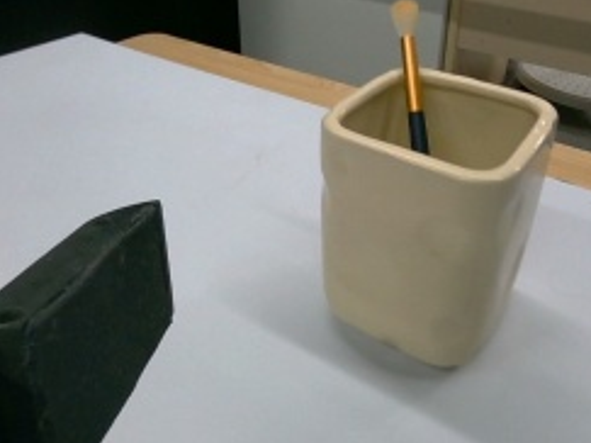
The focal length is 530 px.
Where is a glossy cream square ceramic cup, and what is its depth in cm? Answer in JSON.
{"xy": [426, 215], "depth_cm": 19.1}
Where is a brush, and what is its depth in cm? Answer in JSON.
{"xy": [404, 8], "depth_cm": 24.1}
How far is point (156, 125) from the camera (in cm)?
43.0
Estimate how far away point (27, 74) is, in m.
0.511
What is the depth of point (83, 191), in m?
0.352
